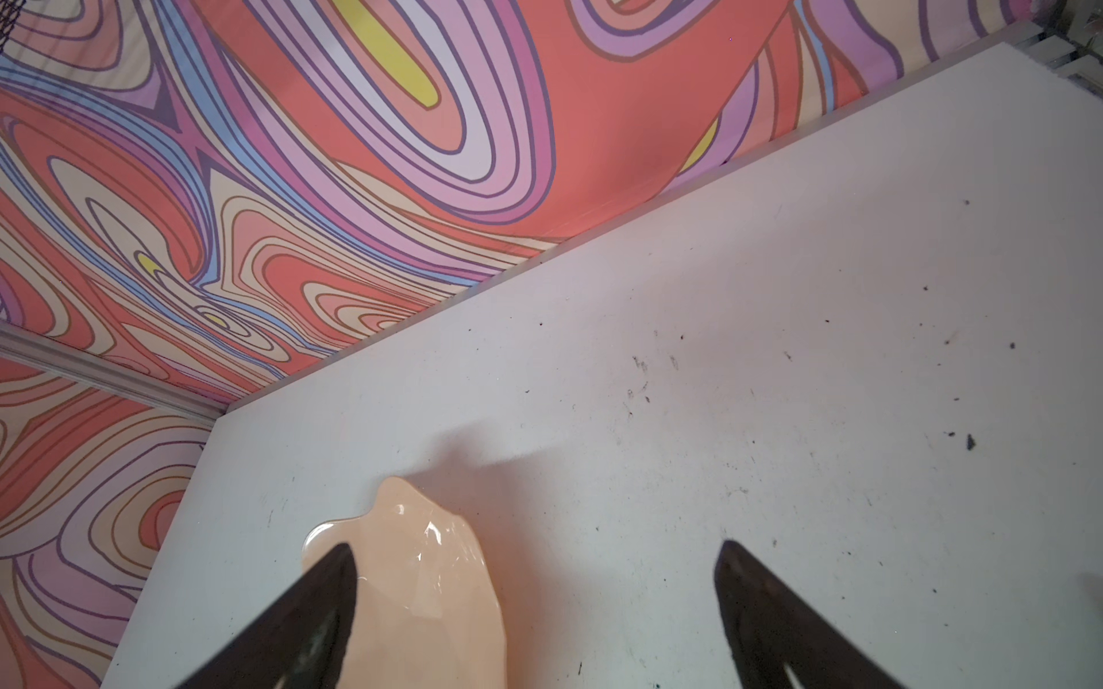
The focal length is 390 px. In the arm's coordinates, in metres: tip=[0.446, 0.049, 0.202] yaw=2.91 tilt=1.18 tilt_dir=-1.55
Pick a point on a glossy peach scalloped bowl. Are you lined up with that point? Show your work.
Glossy peach scalloped bowl: at (427, 639)
Spot straight below the gripper: (694, 610)
Offset right in the picture ~ -0.197 m
Offset up in the picture ~ -0.009 m
Picture right, in the arm's axes = (cos(yaw), sin(yaw)) = (cos(2.91), sin(2.91)) = (-0.973, 0.230)
Picture up, in the arm's axes = (-sin(yaw), cos(yaw)) = (-0.230, -0.973)
Move = offset right * picture right + offset up * picture up = -0.197 * (-0.973, 0.230) + (-0.009) * (-0.230, -0.973) = (0.194, -0.037) m
Target = tip + move = (0.446, 0.049) + (0.194, -0.037) = (0.640, 0.012) m
Length of the move = sqrt(0.194**2 + (-0.037)**2) = 0.197 m
Lined up (within 0.02 m)? 0.197 >= 0.02, so no
